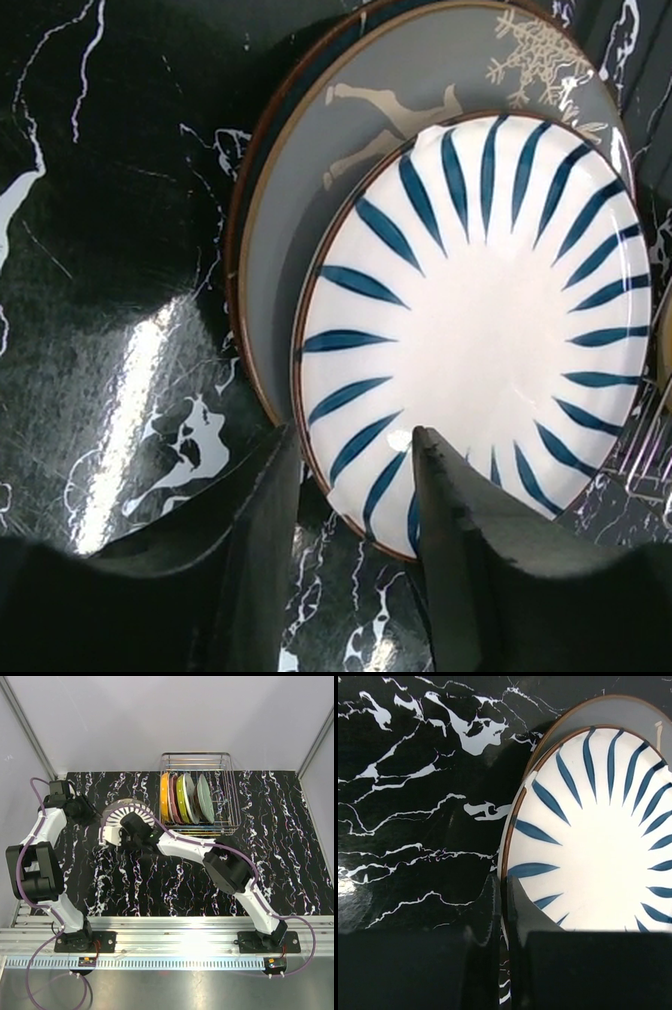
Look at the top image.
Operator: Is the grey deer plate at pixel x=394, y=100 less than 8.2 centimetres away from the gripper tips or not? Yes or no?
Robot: No.
